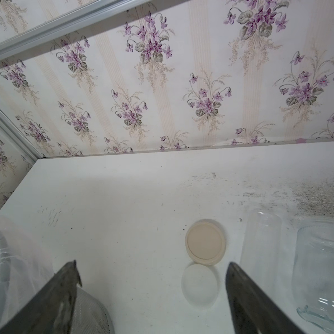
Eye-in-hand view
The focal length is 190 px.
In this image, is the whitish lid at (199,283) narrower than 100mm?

yes

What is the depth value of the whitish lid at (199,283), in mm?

It's about 356mm away.

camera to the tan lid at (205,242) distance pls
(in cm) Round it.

It's 39cm away.

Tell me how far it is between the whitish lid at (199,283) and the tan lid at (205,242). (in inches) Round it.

Straight line: 3in.

